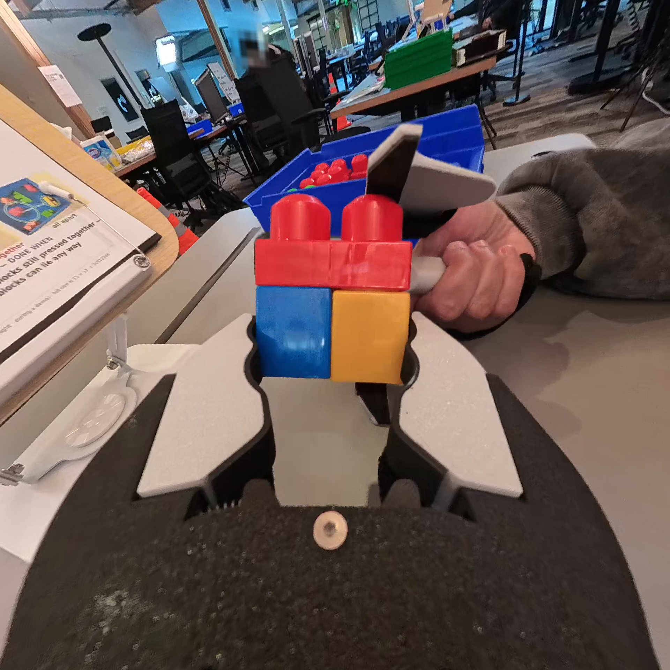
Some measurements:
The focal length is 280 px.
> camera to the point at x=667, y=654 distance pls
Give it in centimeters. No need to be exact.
12 cm.
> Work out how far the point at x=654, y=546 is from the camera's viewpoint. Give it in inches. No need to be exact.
5 in.
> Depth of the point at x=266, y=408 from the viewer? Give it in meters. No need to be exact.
0.08 m.
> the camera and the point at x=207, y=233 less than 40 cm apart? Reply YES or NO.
NO.
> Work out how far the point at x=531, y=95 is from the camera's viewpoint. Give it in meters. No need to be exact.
2.96 m.
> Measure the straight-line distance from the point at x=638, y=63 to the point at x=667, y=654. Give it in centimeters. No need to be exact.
433 cm.
